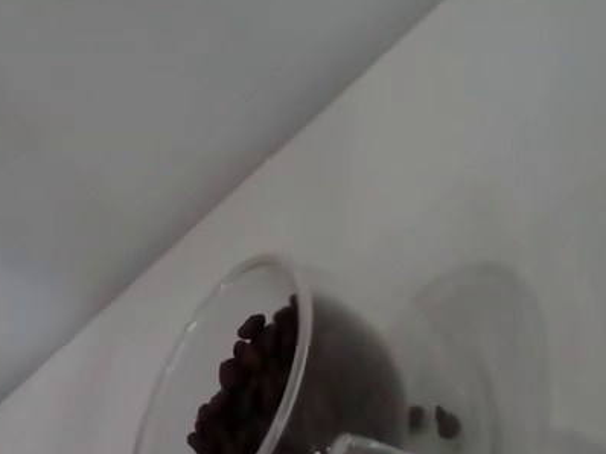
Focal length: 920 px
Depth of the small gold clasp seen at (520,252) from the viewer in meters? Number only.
small gold clasp not visible
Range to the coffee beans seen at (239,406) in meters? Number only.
0.270
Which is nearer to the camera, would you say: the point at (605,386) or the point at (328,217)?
point at (605,386)
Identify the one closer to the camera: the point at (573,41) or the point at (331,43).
point at (573,41)
